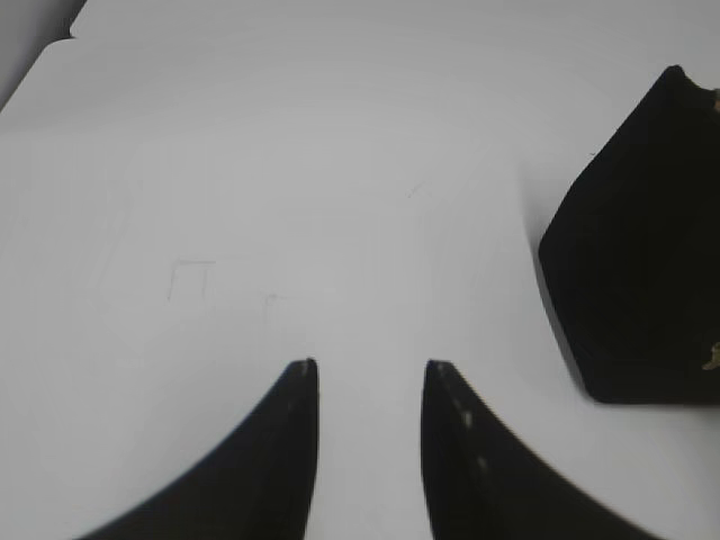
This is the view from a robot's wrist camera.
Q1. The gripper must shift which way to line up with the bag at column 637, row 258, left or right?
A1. The answer is right.

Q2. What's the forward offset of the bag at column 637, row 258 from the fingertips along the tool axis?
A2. 18.5 centimeters more.

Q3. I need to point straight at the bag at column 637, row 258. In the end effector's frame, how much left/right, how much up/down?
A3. It's 14.7 centimeters right and 3.6 centimeters down in the gripper's frame.

